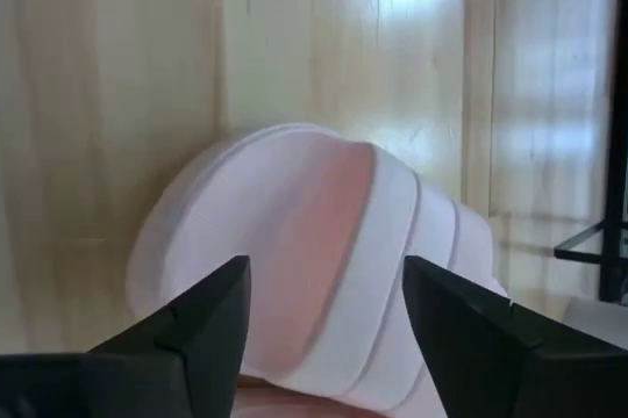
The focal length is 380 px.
vertical distance from gripper axis to the pink slide seen at (293, 196) (tool frame)? Use mm.
Answer:
9 up
Tell me the sideways distance I'd have to cover to line up with the pink slide seen at (293, 196). Use mm.
Answer:
13 left
What is the projected distance from the fingertips to the pink slide seen at (293, 196) along the approach direction? Use mm. Number only.
Answer:
41
